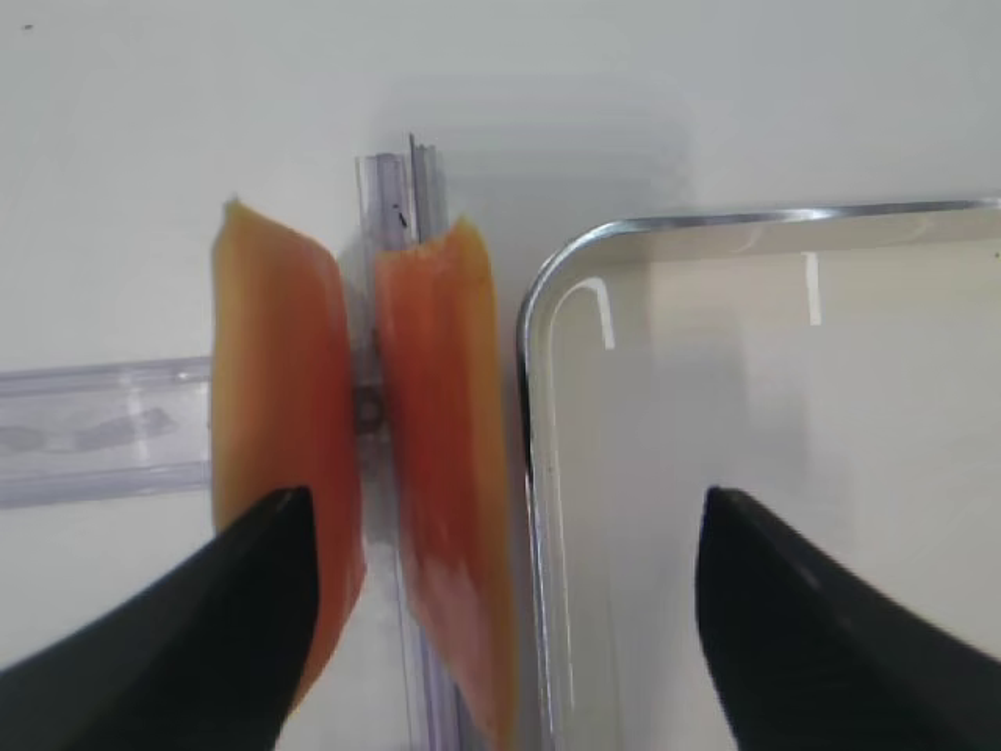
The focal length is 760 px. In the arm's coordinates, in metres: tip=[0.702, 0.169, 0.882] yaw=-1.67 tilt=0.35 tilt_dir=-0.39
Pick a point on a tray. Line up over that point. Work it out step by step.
Tray: pixel (801, 359)
Going straight down, the gripper lands at: (506, 513)
Gap right in the picture: about 0.098 m
Gap up in the picture: about 0.019 m
Picture right, in the arm's axes = (cos(yaw), sin(yaw)) = (cos(-1.67), sin(-1.67)) = (-0.099, -0.995)
Picture up, in the arm's axes = (-sin(yaw), cos(yaw)) = (0.995, -0.099)
Move = gap right * picture right + gap up * picture up = 0.098 * (-0.099, -0.995) + 0.019 * (0.995, -0.099) = (0.009, -0.099) m
New position = tip + move = (0.702, 0.169) + (0.009, -0.099) = (0.711, 0.070) m
Distance to move = sqrt(0.009^2 + (-0.099)^2) = 0.099 m
Lined up already (within 0.02 m)? 0.099 >= 0.02, so no
